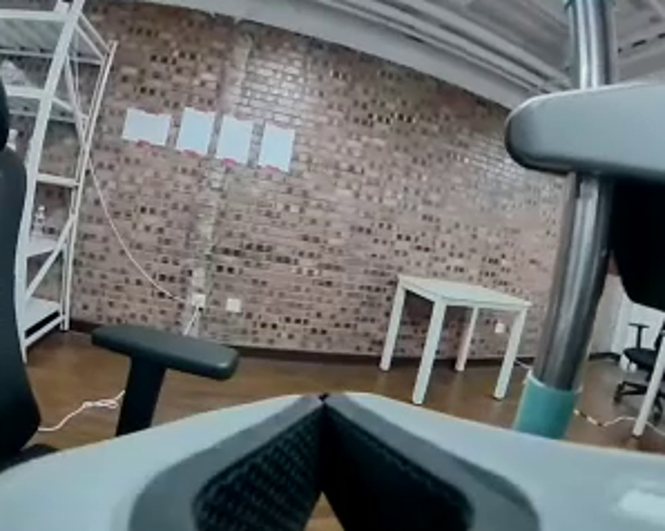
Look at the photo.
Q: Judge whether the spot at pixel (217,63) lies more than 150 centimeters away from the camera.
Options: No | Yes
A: Yes
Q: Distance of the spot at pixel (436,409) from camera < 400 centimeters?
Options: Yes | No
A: Yes
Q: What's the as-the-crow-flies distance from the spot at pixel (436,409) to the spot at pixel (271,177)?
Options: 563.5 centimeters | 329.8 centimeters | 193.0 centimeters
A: 193.0 centimeters
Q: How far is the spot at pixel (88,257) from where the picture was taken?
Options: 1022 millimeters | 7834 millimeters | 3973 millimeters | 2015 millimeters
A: 2015 millimeters
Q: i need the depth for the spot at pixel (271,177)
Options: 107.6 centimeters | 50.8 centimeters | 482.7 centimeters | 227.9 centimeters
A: 227.9 centimeters
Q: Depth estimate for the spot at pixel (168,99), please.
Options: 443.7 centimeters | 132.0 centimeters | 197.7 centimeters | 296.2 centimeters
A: 197.7 centimeters
